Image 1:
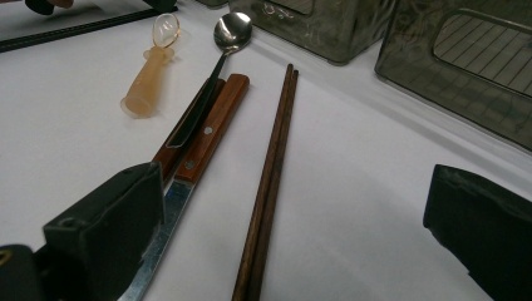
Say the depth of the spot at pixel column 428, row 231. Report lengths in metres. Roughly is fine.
Maybe 0.13 meters.

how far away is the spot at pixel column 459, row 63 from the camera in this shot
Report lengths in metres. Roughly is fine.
I'd say 0.17 meters.

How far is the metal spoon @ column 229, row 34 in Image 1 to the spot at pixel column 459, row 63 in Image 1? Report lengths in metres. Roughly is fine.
I'd say 0.18 meters.

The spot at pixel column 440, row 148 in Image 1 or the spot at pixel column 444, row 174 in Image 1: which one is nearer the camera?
Closer: the spot at pixel column 444, row 174 in Image 1

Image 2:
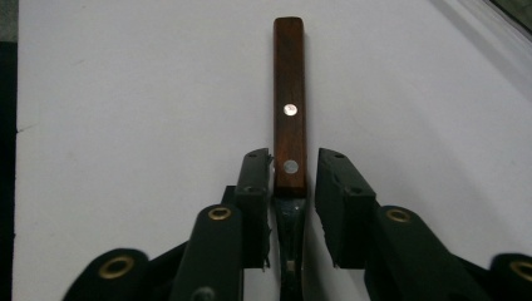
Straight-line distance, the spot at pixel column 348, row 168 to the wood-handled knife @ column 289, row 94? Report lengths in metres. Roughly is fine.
Estimated: 0.04 meters.

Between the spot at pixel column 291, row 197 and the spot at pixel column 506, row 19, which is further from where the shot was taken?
The spot at pixel column 506, row 19, it's more distant.

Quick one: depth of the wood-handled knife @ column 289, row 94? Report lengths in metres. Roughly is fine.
Looks like 0.10 meters.

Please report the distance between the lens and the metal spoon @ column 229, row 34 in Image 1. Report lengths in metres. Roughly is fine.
0.25 meters or so.

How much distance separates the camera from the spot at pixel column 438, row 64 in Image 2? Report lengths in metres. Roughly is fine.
That's 0.14 meters.

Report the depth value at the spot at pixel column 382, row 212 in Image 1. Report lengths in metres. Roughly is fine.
Maybe 0.14 meters.

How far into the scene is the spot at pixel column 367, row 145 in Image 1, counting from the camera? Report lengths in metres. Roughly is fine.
Somewhere near 0.17 meters.

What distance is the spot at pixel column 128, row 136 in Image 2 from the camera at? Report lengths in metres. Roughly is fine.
0.12 meters or so.

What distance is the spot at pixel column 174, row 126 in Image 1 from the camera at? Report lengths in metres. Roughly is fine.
Maybe 0.19 meters.

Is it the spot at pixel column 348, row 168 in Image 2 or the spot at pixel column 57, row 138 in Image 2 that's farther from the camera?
It's the spot at pixel column 57, row 138 in Image 2.

